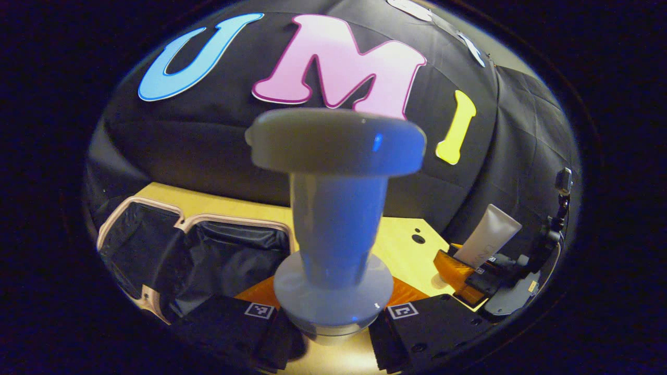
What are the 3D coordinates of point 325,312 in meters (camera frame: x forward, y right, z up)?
(0.062, -0.006, -0.068)

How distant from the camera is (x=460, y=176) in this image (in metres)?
0.57

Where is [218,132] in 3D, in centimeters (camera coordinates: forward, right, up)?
(28.3, -26.2, 14.7)

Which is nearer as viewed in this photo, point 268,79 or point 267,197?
point 268,79

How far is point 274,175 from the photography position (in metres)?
0.41

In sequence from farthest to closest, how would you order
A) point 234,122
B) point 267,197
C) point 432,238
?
point 432,238, point 267,197, point 234,122

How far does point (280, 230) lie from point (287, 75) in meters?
0.36

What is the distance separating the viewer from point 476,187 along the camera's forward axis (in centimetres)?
63.4

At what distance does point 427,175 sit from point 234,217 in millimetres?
579

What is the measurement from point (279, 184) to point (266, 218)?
118 mm

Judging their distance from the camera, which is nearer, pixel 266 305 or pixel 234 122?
pixel 266 305

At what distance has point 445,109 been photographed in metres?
0.37

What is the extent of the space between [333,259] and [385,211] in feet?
1.85

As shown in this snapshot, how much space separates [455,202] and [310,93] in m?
0.80

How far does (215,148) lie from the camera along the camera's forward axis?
0.31m

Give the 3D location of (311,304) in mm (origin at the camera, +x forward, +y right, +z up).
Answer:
(66, -13, -64)

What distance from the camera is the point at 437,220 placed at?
0.73 m

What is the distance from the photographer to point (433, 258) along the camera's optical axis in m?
0.44

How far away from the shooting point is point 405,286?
0.304 feet

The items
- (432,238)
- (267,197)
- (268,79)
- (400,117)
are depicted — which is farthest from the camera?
(432,238)

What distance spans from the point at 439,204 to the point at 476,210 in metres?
0.26

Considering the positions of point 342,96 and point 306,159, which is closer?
point 306,159

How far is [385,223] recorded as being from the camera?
58.5cm
